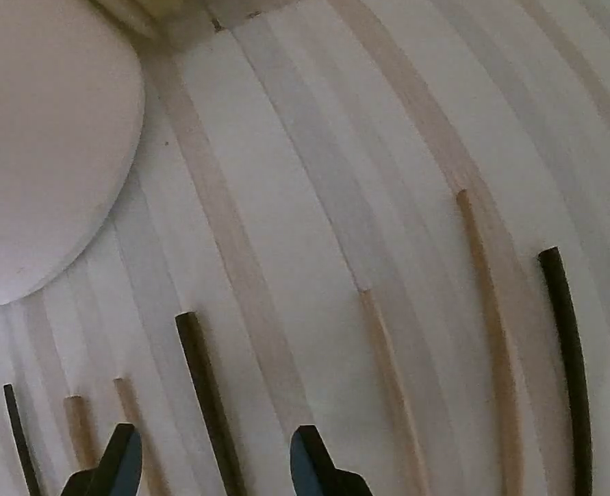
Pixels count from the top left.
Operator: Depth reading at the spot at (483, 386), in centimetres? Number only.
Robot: 11.8
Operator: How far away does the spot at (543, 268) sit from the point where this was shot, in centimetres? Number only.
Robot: 12.3
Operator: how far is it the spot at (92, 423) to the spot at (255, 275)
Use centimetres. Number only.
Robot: 8.3
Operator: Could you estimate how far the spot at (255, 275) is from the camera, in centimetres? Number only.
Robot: 13.1
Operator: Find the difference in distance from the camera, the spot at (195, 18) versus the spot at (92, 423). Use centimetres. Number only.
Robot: 2.4
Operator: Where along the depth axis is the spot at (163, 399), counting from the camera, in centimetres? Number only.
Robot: 12.9
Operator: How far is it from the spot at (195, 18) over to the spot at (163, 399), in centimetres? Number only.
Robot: 15.2
